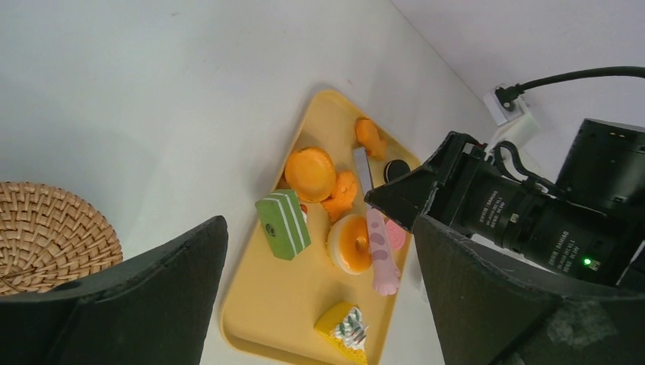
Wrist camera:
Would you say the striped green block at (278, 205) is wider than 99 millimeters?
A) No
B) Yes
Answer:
A)
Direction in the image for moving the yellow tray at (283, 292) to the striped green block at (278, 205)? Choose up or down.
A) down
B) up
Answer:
B)
